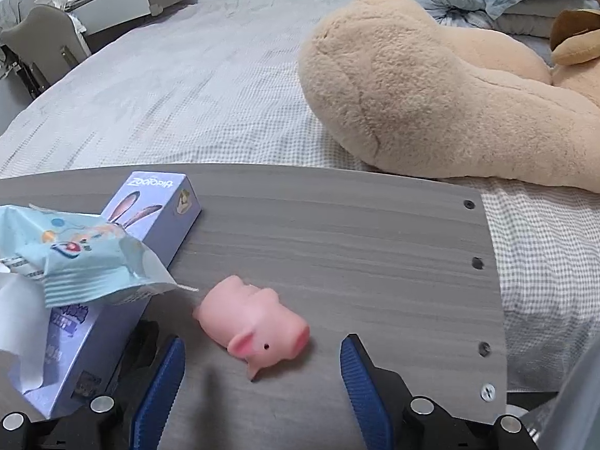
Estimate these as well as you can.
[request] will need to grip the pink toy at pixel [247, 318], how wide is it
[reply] 2.8 centimeters
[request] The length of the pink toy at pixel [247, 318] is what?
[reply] 4.3 centimeters
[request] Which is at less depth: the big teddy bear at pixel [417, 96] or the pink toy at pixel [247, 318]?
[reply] the pink toy
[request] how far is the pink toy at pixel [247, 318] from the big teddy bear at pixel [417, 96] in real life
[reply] 22.8 centimeters
